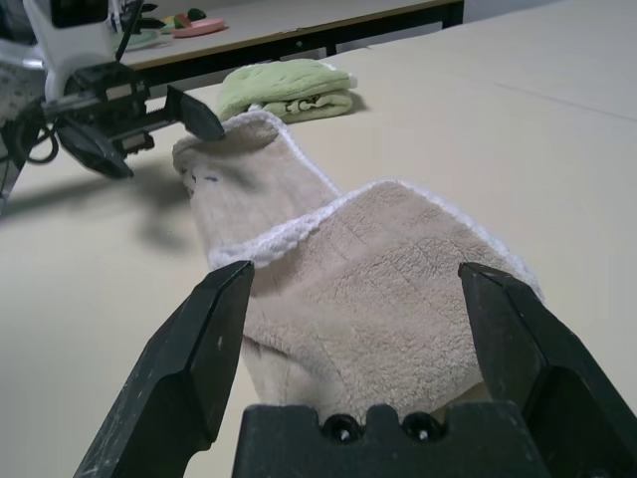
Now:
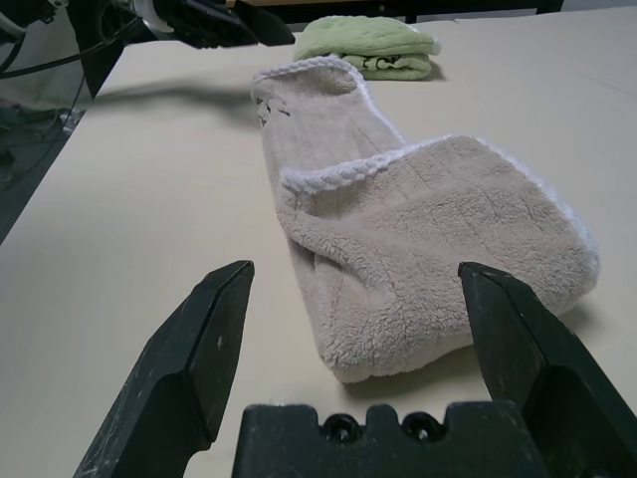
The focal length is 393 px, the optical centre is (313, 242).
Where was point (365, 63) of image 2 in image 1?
[287, 107]
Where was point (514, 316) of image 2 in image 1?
on the gripper
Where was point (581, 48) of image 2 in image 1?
[488, 56]
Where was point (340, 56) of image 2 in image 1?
[261, 105]
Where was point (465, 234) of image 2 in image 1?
[405, 293]
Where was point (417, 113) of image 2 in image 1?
[345, 151]
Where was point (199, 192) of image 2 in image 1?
[129, 288]
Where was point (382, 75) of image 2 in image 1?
[306, 115]
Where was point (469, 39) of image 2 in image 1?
[384, 63]
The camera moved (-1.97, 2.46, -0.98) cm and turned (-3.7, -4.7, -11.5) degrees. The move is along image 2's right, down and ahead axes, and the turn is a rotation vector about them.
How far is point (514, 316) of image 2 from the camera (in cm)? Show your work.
Match in image 1: it moves with the camera, so can't triangulate
Estimated depth ~ 8.8 cm
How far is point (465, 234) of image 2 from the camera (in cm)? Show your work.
Match in image 1: (405, 293)
Lens distortion: small
Corrected for the turn = (405, 293) rotated by (3.7, 4.7, 11.5) degrees = (429, 289)
Shift in y = 289 - 234 = 55 px
Pixels from centre = 289 - 242 = 47 px
Depth = (focal length * move down - pixels from centre * move ahead) / shift = (393 * 2.46 - 47 * (-0.98)) / 55 = (966.78 - (-46.06)) / 55 = 1012.84 / 55 = 18.4 cm
